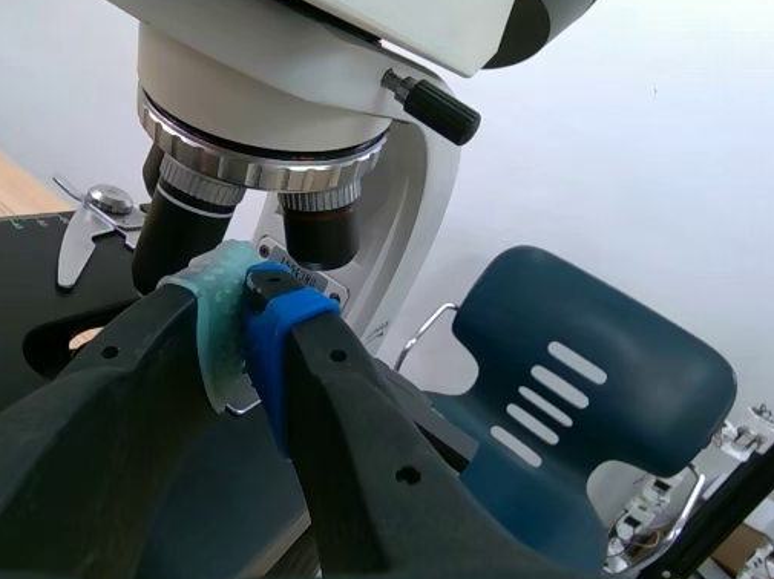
<question>Could you estimate how far the revolving nosepiece is from the camera?</question>
<answer>13.9 cm</answer>
<question>Teleop here, how wide is the black objective lenses so I can set the jaws?</question>
<answer>2.0 cm</answer>
<question>How far off is the revolving nosepiece at (261, 153) from the black objective lenses at (324, 227)?</question>
<answer>3.3 cm</answer>
<question>How much distance separates the camera from the dark blue chair?</question>
<answer>105.6 cm</answer>
